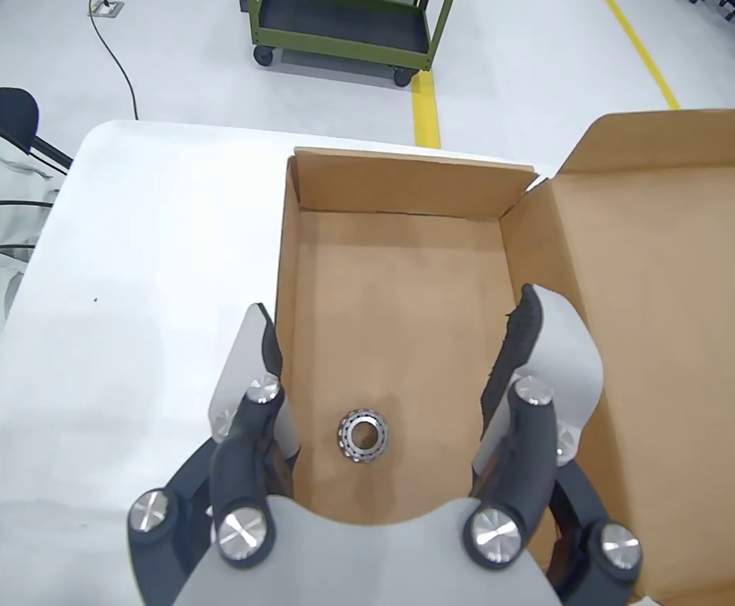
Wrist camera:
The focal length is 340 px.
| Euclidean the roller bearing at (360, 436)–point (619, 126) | 30.6 centimeters |
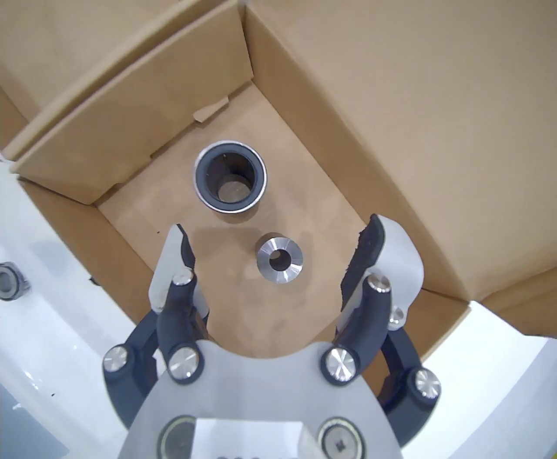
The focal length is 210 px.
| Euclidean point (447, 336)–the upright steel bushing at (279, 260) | 16.0 centimeters |
